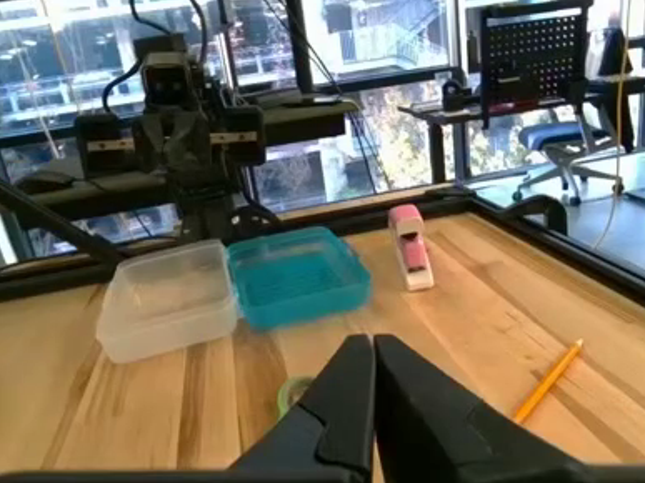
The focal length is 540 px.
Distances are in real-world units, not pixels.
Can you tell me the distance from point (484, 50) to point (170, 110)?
6.434ft

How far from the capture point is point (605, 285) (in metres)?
0.523

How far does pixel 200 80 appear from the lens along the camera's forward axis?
571 mm

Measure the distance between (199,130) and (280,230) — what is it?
0.283 metres

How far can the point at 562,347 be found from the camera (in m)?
0.434

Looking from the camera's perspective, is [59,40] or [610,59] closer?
[610,59]

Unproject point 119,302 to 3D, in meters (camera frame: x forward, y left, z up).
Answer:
(0.584, 0.219, -0.066)

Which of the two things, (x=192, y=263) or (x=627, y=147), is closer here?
(x=192, y=263)

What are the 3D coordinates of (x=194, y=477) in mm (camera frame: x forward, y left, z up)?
(35, 8, -16)

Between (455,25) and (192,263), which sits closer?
(192,263)

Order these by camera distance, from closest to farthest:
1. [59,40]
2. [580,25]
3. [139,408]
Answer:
[139,408]
[580,25]
[59,40]

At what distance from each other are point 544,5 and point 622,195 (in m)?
1.738

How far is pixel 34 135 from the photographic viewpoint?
3053mm

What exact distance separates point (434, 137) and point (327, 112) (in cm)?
179.7

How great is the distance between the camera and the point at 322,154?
10.901ft

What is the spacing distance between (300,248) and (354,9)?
2902 millimetres

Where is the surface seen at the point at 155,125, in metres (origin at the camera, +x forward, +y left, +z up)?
(0.548, 0.166, 0.115)

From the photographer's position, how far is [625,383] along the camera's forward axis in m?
0.380

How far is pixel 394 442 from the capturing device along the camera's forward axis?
0.278 ft

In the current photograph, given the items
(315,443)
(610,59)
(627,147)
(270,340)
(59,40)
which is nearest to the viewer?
(315,443)

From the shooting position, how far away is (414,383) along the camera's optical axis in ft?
0.268

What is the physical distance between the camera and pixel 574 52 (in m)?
2.323

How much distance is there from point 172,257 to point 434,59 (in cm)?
309.3
